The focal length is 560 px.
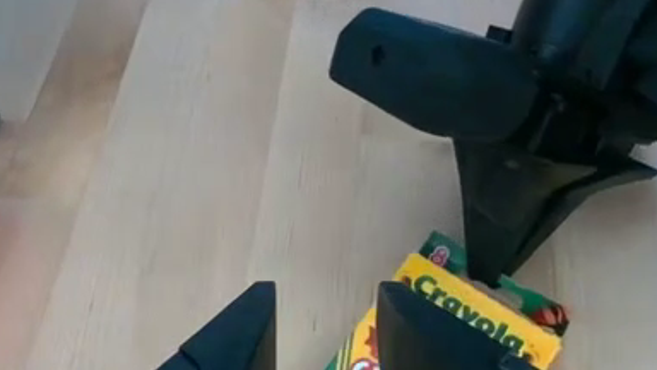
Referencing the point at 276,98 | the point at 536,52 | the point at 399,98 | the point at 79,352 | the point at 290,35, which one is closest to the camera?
the point at 399,98

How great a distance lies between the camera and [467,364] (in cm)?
7.2

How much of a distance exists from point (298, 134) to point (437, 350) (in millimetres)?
229

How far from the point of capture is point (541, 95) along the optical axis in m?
0.20

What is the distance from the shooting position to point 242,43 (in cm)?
32.9

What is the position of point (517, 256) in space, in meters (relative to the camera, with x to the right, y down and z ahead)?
(0.080, 0.031, 0.245)

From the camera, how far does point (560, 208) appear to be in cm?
23.3

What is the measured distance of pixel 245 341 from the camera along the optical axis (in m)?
0.08

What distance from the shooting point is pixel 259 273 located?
259mm

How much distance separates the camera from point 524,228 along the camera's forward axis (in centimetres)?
23.6

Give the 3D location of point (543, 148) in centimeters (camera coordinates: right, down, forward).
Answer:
(7.7, -1.3, 21.0)

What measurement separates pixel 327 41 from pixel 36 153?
17.6cm

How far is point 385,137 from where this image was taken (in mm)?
298

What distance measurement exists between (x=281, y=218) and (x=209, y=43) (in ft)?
0.41

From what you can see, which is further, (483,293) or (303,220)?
(303,220)

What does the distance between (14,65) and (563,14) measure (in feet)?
0.97

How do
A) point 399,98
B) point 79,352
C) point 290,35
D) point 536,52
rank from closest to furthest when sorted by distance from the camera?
point 399,98 → point 536,52 → point 79,352 → point 290,35

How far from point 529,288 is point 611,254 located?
4.4 cm

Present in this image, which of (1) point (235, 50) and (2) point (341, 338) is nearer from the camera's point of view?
(2) point (341, 338)

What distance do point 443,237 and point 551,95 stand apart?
85 millimetres

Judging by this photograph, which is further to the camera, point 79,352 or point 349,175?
point 349,175

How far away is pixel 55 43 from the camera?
1.079 feet

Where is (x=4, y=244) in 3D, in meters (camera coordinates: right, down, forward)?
(-0.164, 0.030, 0.264)
